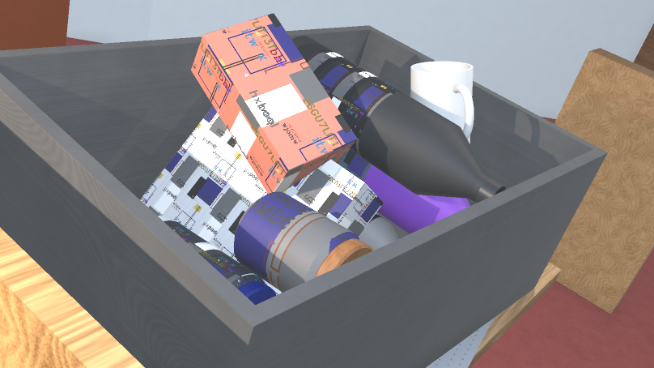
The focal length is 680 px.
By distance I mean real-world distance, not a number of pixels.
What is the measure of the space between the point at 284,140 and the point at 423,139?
0.497 feet

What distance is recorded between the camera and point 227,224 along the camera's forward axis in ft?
2.395

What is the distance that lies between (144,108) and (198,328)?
397 millimetres

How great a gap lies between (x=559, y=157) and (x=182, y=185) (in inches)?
18.67

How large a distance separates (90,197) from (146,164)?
1.069 ft

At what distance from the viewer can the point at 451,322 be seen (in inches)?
28.93

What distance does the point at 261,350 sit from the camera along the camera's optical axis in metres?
0.440

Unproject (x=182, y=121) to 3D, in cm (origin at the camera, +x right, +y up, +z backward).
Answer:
(-17.8, 7.6, -84.1)

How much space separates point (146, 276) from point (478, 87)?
0.593 m

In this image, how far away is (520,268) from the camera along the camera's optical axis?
2.748 feet

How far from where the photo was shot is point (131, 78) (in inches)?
29.44

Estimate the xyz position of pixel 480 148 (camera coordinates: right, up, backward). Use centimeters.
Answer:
(21.2, 4.9, -95.1)

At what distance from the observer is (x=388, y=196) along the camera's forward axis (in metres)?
0.808

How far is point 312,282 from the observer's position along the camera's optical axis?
467mm

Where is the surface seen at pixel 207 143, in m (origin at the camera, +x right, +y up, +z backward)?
(-0.136, 0.046, -0.776)

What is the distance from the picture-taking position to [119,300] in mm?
516

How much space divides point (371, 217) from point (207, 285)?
1.073ft

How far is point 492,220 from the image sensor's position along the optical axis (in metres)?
0.652
